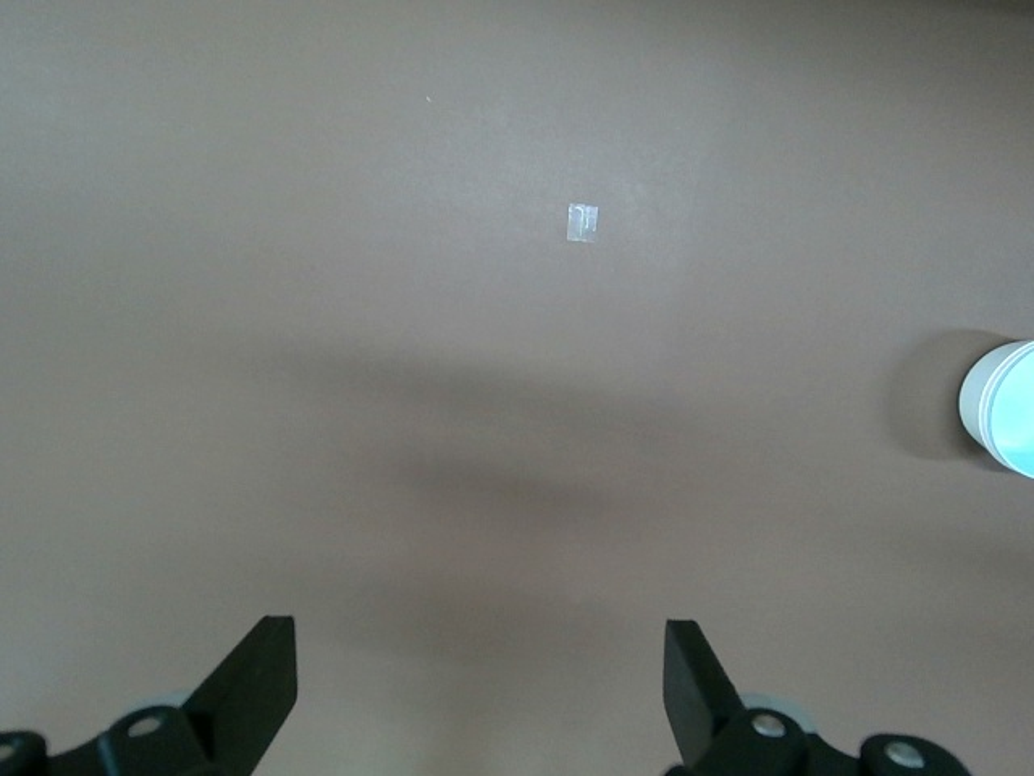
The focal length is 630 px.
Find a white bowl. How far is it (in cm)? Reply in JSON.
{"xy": [996, 396], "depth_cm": 50.7}
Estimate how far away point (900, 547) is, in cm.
58.5
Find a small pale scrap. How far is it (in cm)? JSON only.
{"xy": [579, 214], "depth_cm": 52.7}
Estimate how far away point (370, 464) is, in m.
0.58
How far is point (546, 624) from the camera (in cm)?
61.0
